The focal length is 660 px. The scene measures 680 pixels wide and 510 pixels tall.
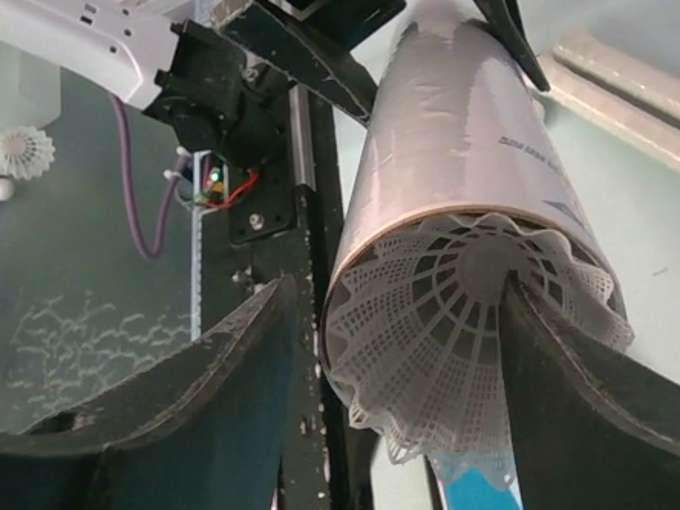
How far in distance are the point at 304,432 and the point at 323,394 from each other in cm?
1.9

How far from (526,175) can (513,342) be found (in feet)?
0.138

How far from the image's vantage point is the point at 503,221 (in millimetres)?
131

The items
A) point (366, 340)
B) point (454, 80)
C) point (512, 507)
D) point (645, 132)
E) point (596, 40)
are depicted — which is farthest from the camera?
point (596, 40)

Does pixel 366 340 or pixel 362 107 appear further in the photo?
pixel 362 107

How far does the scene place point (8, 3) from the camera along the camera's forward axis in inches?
18.52

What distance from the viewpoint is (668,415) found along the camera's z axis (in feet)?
0.241

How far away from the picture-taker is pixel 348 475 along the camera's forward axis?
20.09 inches

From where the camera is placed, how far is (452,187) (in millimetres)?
137

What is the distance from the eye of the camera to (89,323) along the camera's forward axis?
27.28 inches

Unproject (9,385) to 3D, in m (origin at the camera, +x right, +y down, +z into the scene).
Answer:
(-0.337, 0.133, 0.720)

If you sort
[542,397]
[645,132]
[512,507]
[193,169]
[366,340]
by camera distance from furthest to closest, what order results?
[193,169] > [645,132] > [366,340] > [542,397] > [512,507]

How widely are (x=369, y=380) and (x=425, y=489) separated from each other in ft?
1.145

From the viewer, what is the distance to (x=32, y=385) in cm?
70.3

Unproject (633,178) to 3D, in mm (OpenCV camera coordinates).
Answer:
(218, -56, 468)

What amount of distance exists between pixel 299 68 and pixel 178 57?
0.934 feet

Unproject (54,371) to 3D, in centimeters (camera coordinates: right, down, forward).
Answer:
(-28.3, 11.5, 69.5)

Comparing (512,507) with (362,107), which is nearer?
(512,507)

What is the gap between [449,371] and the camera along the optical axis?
15.9 centimetres

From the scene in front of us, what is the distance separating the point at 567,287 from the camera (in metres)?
0.137

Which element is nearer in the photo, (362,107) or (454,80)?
(454,80)

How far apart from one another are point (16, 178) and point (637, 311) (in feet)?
2.385

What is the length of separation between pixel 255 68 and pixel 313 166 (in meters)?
0.143
